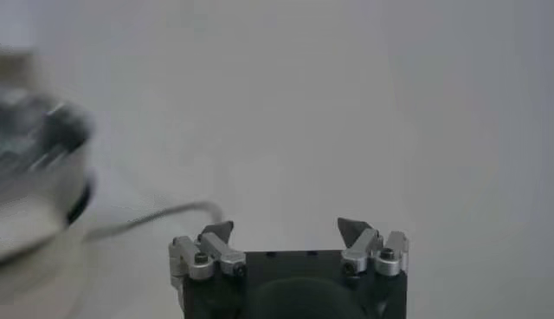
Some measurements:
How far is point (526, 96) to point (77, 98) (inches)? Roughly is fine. Somewhere around 27 in.
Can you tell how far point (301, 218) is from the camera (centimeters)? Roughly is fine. It's about 42 cm away.
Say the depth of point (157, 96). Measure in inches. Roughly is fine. Approximately 19 in.
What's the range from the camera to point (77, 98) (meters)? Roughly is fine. Depth: 0.52 m.
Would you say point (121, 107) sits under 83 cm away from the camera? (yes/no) yes
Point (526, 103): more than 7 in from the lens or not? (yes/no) yes
